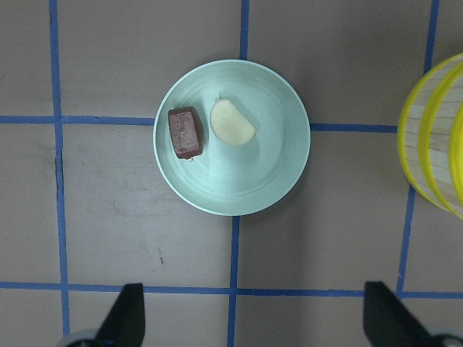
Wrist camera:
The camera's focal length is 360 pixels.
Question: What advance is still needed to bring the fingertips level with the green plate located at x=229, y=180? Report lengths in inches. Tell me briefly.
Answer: Looks like 12.9 inches.

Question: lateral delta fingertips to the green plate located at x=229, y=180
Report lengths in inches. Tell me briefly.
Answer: 0.2 inches to the left, more or less.

